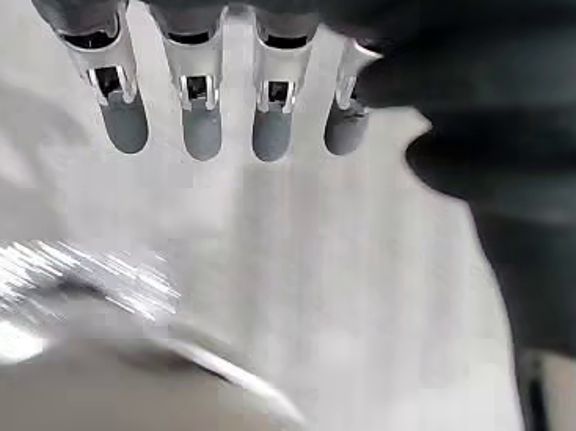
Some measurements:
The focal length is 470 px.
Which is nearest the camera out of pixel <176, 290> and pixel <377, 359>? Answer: pixel <176, 290>
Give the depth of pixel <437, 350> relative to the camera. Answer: 642 millimeters
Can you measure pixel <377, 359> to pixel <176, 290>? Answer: 273 millimeters
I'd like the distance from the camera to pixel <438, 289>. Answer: 636 millimeters
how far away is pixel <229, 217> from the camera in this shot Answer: 526 millimeters
